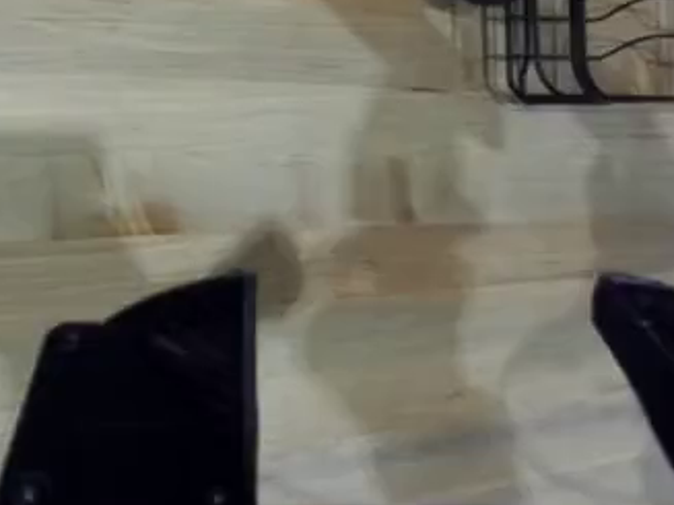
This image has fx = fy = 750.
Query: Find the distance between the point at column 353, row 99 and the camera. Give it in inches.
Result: Roughly 19.3 inches from the viewpoint.
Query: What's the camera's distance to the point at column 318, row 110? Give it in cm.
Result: I'd estimate 47.8 centimeters.
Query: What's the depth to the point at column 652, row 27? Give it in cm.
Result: 62.2 centimeters from the camera.
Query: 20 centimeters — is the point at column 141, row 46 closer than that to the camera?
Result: no
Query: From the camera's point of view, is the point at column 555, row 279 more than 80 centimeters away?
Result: no
